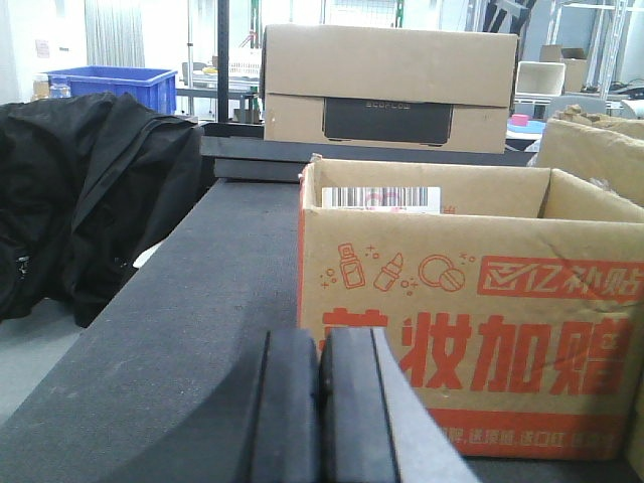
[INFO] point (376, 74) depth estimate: 36.2 in
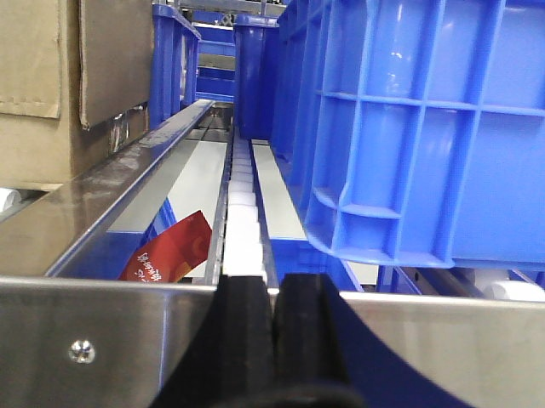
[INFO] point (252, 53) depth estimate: 23.2 in
